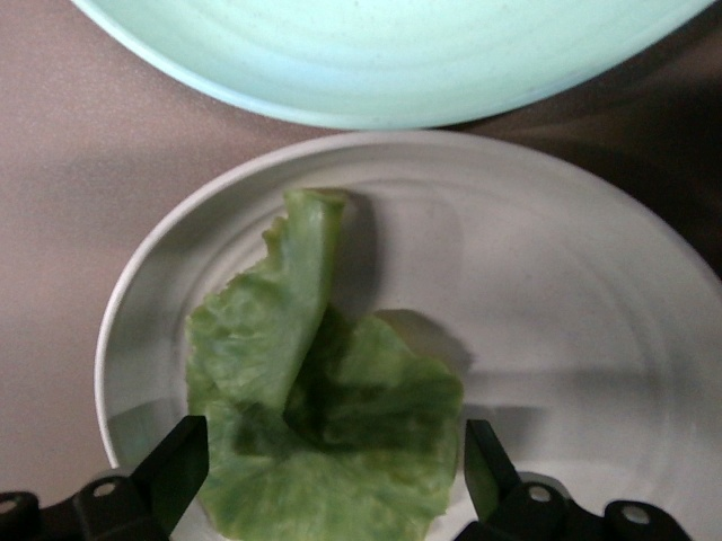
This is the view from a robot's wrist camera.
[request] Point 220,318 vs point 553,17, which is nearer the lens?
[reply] point 553,17
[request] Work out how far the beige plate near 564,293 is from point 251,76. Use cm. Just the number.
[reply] 10.2
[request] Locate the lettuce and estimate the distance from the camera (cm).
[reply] 328,441, 14.6 cm
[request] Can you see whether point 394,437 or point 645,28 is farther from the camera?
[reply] point 394,437
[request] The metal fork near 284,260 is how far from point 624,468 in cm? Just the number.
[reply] Not in frame
